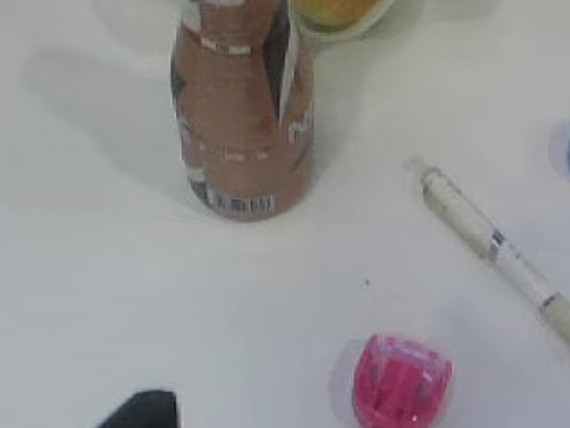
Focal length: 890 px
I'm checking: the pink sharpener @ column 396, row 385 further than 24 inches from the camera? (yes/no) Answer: No
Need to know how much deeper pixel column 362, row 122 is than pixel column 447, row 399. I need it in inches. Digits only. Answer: 3.0
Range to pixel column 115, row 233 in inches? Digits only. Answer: 16.1
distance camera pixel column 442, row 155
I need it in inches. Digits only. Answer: 16.8
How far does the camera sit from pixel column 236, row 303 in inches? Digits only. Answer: 15.3
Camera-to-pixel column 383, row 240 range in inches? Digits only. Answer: 15.9
